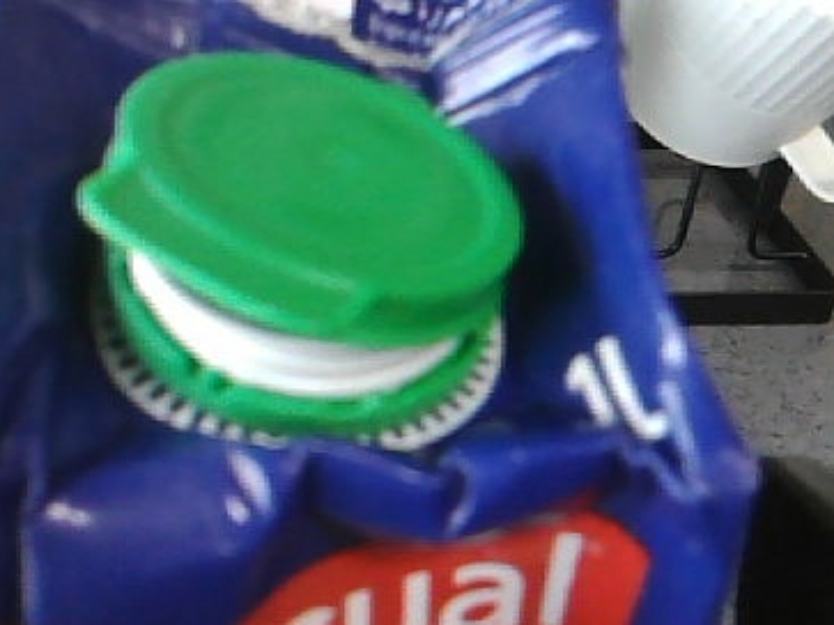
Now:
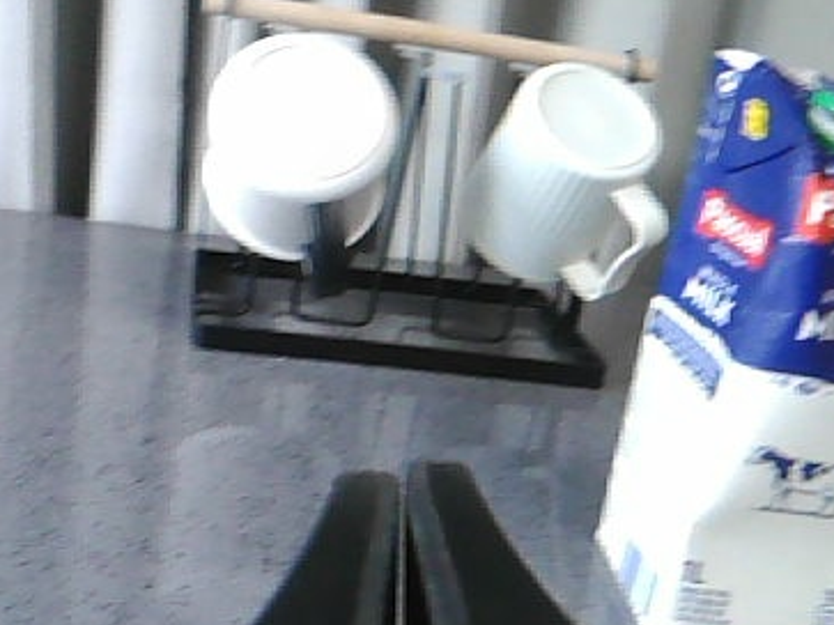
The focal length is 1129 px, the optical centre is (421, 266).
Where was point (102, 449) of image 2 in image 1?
hidden
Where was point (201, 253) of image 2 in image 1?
hidden
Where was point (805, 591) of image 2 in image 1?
out of view
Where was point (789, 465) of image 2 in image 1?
out of view
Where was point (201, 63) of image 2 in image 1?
out of view
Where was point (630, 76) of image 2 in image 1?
out of view
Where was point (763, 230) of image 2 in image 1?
out of view
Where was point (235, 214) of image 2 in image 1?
hidden
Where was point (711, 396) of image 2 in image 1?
out of view
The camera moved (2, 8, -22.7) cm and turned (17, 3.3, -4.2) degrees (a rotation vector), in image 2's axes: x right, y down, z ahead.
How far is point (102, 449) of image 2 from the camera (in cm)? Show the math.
In image 1: hidden, so can't triangulate
Depth by eye ≈ 46.1 cm
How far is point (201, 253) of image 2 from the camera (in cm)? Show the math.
In image 1: hidden, so can't triangulate
Depth by eye ≈ 68.2 cm
